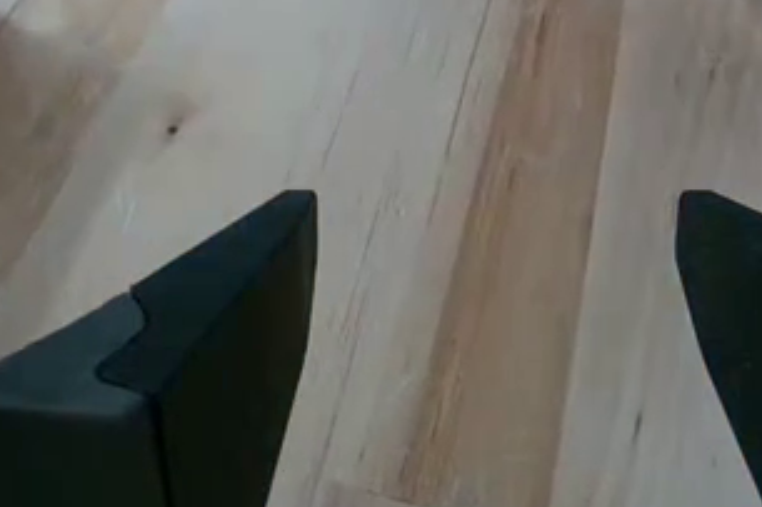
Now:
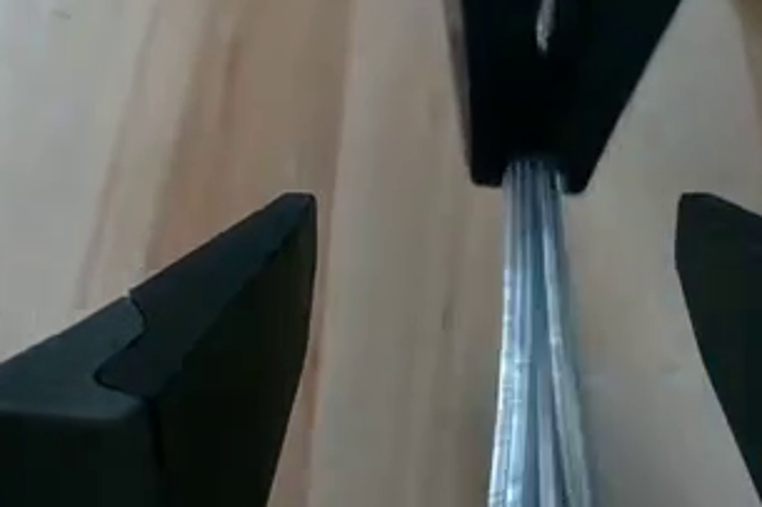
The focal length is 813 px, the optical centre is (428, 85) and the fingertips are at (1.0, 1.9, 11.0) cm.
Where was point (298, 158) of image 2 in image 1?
[584, 98]
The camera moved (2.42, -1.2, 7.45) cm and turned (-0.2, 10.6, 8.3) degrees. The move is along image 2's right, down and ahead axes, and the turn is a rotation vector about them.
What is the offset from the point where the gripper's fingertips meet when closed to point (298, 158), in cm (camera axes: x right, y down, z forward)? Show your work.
Match in image 1: (584, 98)
Lens distortion: small
Without the rotation = (584, 98) rotated by (0.2, -10.6, -8.3) degrees = (432, 83)
Parallax in x = 432 − 298 = 134 px
Pixels from centre = 432 − 428 = 4 px
Depth = (focal length × move right − pixels from centre × move ahead) ÷ parallax = (813 × 2.42 − 4 × 7.45) ÷ 134 = (1967.46 − 29.8) ÷ 134 = 1937.66 ÷ 134 = 14.5 cm
Right of the camera = (x − centre x) × depth ÷ focal length = (298 − 428) × 14.5 ÷ 813 = -2.3 cm
Down from the camera = (y − centre y) × depth ÷ focal length = (158 − 85) × 14.5 ÷ 813 = 1.3 cm
From the fingertips = (right, down, depth) − fingertips = (-2.3, 1.3, 14.5) − (1.0, 1.9, 11.0) = (-3.3, -0.6, 3.5) cm
Between the fingers? no
